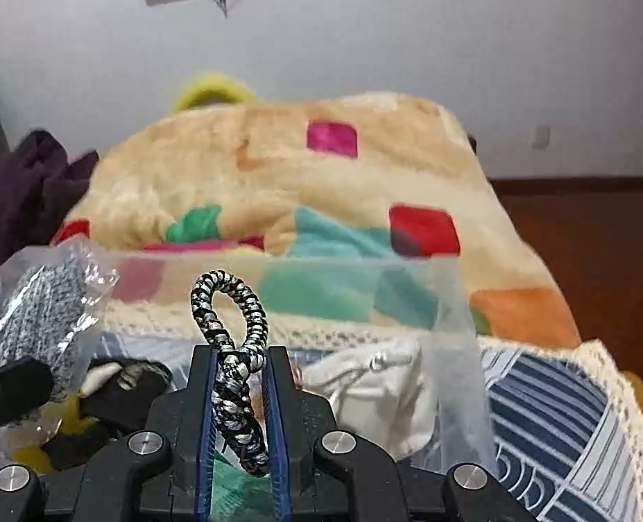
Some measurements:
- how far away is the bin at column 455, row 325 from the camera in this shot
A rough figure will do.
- I'd estimate 0.2 meters.
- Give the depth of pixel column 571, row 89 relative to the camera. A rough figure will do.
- Its depth is about 1.4 meters.
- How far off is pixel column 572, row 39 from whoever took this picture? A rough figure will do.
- Around 1.3 meters.
